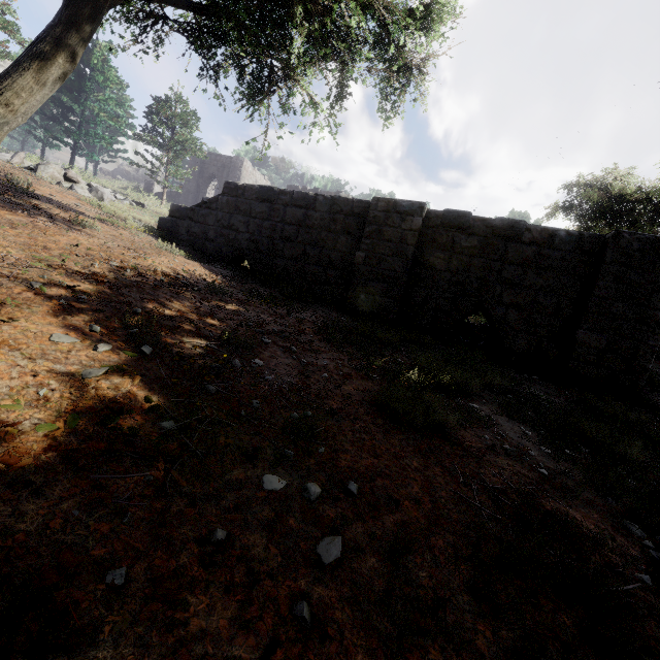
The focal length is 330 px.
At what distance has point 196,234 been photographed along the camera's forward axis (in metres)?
10.2

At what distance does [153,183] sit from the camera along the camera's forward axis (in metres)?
33.8

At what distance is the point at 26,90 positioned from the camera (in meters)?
3.64

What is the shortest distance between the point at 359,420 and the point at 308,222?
718 cm

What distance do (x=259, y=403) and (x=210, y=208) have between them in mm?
9134

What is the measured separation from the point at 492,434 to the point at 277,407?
7.73 ft

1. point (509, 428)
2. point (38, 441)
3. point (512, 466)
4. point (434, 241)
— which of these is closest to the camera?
point (38, 441)

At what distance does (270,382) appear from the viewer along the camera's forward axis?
10.3ft

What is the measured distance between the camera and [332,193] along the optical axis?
1163 inches

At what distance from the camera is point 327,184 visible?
225ft

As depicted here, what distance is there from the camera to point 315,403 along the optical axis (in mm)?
3016

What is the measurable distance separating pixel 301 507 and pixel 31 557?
107 cm

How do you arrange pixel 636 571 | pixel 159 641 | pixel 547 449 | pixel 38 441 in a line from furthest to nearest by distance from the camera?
pixel 547 449
pixel 636 571
pixel 38 441
pixel 159 641

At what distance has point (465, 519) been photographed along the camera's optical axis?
209cm

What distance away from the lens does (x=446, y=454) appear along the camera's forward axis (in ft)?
9.27

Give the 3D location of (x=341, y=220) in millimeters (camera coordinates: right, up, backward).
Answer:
(312, 2894, -8695)

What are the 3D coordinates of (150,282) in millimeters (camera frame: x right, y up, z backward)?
(-2405, 641, -4410)

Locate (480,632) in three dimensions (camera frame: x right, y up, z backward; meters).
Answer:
(0.64, -1.29, -1.40)

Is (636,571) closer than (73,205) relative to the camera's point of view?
Yes

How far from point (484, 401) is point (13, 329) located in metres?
4.86

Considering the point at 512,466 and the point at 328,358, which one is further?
the point at 328,358

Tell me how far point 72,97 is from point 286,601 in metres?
35.0

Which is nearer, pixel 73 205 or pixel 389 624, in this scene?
pixel 389 624
